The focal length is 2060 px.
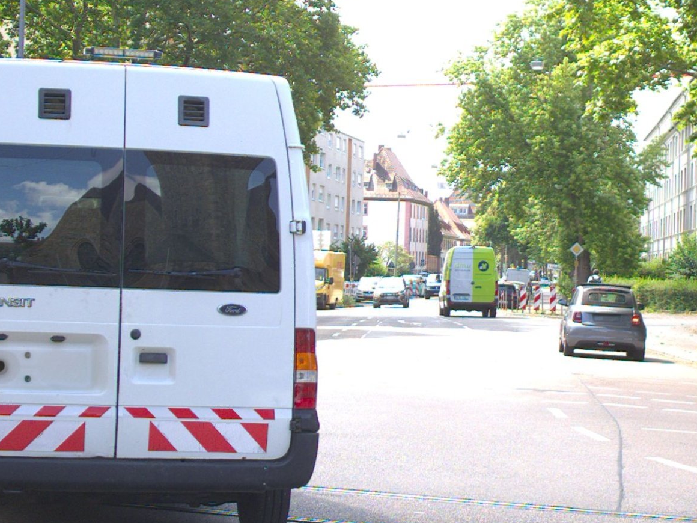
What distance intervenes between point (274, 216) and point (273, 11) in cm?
5936

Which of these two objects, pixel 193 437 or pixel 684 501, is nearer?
pixel 193 437

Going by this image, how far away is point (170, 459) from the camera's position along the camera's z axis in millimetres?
9213

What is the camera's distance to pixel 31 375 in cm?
912

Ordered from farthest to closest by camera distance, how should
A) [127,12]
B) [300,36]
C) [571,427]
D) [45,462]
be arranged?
[127,12] > [300,36] > [571,427] > [45,462]

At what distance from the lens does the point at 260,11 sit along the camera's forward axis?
231 feet

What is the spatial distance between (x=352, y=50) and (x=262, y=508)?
57904 mm

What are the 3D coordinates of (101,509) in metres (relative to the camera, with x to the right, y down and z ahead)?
(-1.13, 1.13, 9.48)

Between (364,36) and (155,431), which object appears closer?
(155,431)

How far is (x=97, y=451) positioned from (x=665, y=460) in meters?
7.41

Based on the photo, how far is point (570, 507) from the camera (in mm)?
12357

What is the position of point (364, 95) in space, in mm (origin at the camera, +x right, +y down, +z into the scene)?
(563, -5857, 73249)

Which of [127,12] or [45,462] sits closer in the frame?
[45,462]

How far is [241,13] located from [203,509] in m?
57.7

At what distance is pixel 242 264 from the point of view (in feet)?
39.0

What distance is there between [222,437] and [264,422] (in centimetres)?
21

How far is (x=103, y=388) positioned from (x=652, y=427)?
1063 centimetres

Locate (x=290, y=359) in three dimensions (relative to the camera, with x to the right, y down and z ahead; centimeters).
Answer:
(-26, 44, 933)

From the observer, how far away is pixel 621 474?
14497 mm

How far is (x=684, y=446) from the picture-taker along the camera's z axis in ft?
55.6

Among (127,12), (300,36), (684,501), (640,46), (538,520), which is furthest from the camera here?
(127,12)

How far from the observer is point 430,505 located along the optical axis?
12414mm

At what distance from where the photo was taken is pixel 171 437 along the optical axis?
9.20 metres
